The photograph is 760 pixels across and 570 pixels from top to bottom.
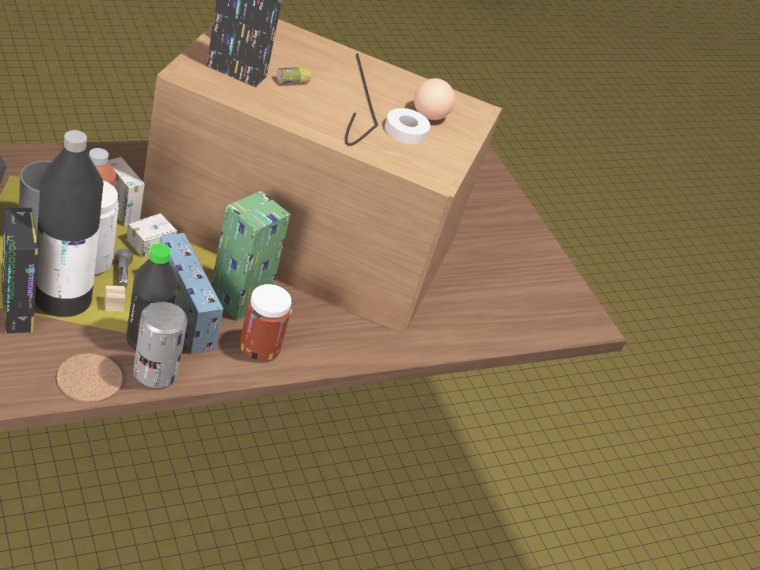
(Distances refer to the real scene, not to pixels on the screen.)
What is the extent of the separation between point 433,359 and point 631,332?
5.438 ft

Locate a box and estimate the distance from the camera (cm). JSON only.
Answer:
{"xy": [194, 295], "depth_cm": 174.4}

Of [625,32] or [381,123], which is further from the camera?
[625,32]

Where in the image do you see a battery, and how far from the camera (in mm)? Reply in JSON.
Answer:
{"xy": [294, 75], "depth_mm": 1846}

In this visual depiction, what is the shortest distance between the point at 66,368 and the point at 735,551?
1880mm

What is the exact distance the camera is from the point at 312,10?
4.392 meters

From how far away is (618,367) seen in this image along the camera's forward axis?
3.290m

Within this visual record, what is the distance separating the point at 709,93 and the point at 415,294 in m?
3.172

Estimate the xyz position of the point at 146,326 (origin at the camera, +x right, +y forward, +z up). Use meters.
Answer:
(-0.332, 1.635, -0.059)

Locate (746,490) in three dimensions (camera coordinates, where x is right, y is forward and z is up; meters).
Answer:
(0.970, 3.048, -0.544)

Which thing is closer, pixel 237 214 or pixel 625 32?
pixel 237 214

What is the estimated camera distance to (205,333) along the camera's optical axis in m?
1.760

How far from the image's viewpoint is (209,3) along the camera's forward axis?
13.939 feet

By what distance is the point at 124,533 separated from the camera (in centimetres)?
249.9

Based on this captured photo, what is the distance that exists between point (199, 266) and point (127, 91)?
2081mm

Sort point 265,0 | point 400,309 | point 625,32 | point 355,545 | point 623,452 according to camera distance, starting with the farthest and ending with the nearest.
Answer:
point 625,32
point 623,452
point 355,545
point 400,309
point 265,0

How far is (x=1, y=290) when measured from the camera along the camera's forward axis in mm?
1774

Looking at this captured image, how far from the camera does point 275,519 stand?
2.621m

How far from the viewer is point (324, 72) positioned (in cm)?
191.4
